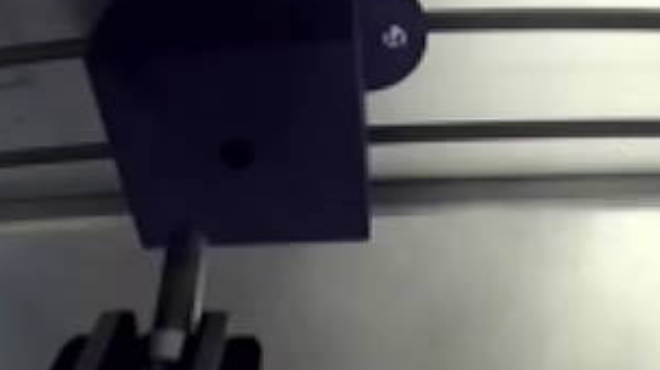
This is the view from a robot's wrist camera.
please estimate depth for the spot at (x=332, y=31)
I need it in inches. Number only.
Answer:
8.7
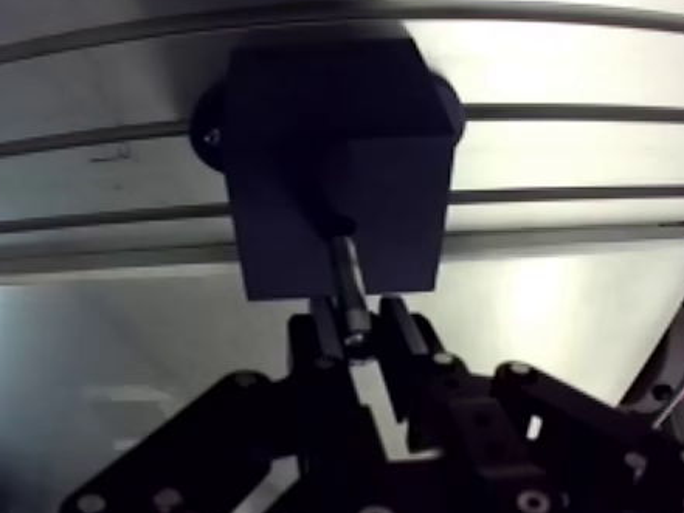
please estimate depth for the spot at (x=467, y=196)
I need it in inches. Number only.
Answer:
11.7
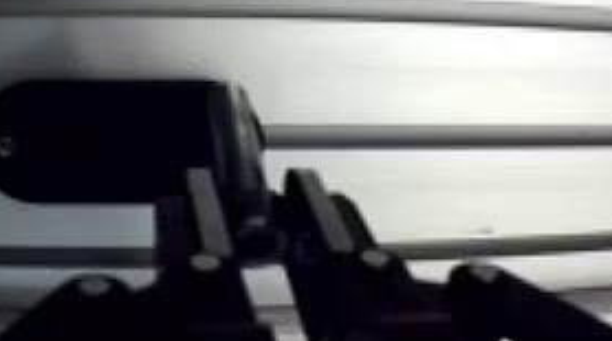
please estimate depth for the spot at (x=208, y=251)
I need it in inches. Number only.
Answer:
5.7
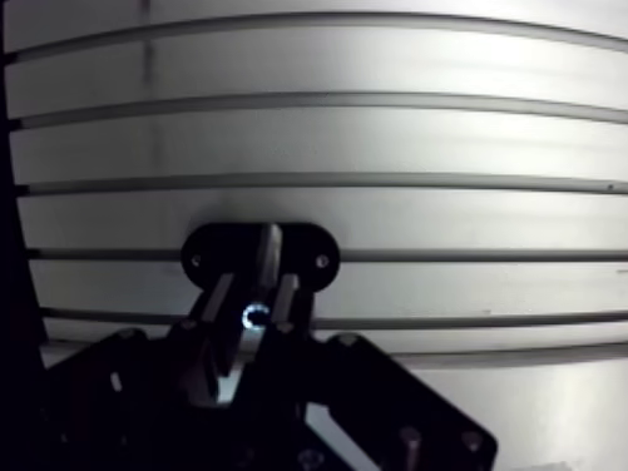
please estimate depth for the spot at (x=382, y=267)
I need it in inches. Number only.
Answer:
12.3
